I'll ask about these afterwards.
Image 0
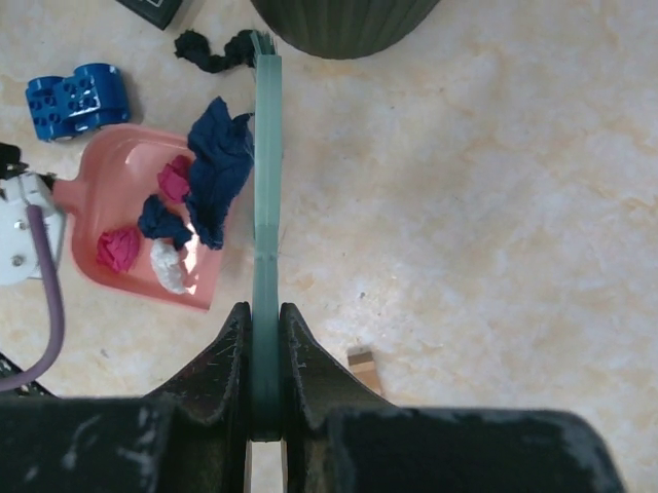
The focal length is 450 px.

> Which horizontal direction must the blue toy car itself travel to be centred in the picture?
right
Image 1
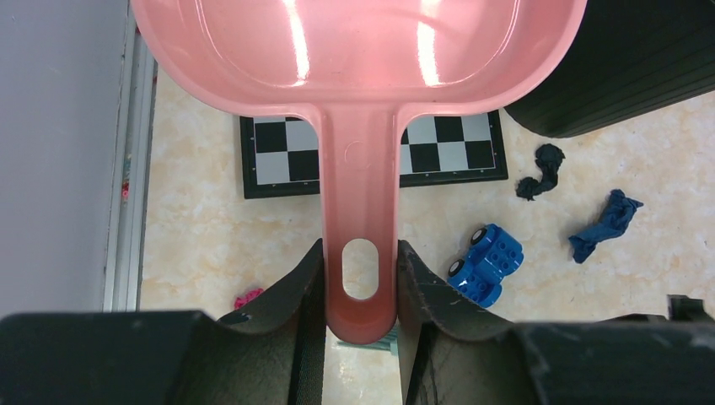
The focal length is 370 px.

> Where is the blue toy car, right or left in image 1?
right
